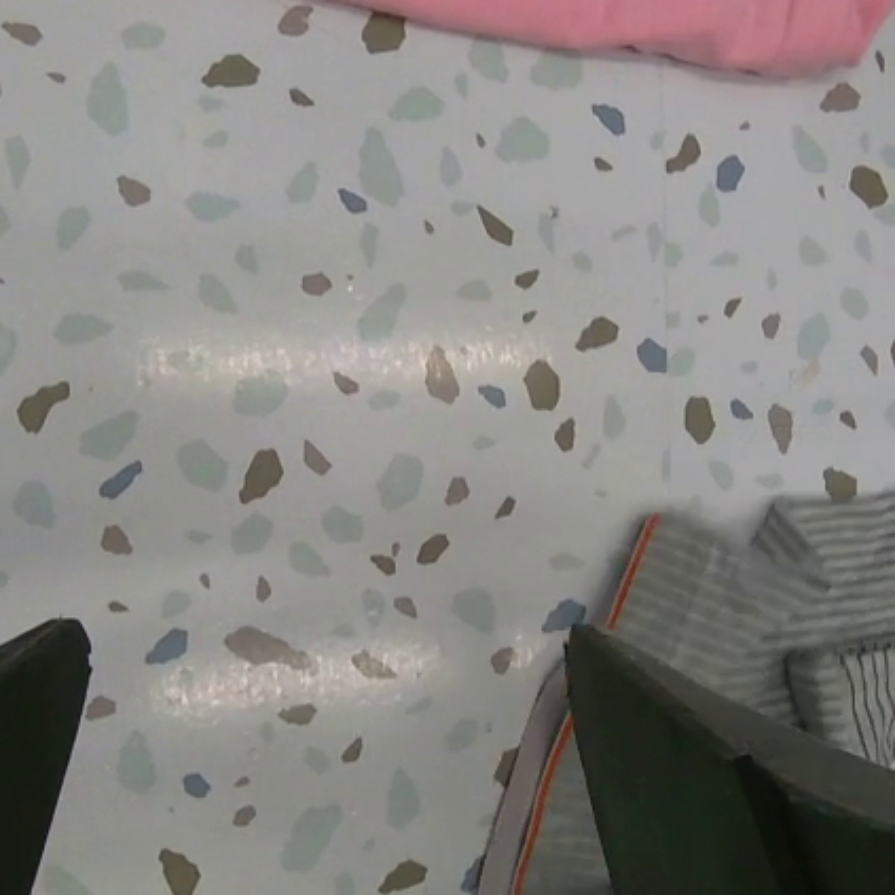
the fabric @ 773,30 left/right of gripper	Right.
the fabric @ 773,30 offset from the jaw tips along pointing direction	25.6 cm.
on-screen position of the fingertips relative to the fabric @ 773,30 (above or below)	Below.
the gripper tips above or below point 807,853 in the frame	Above.
